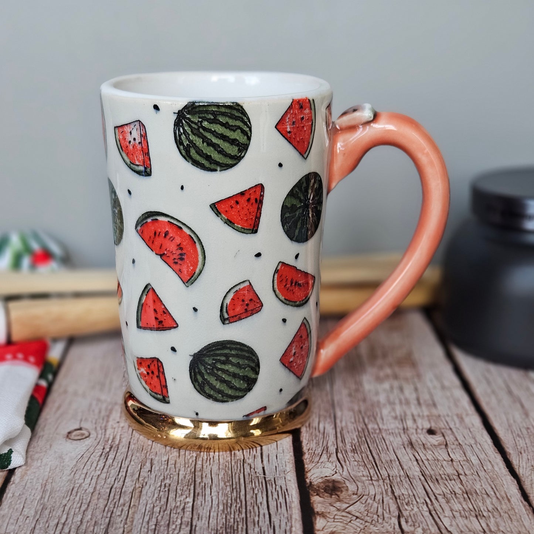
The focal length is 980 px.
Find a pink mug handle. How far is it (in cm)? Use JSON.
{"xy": [425, 232], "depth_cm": 36.1}
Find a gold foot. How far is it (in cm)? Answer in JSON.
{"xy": [214, 429], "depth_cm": 36.0}
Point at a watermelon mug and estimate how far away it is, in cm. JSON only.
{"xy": [240, 245], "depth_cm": 33.4}
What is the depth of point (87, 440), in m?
0.37
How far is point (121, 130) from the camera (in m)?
0.33
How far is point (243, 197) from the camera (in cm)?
32.8
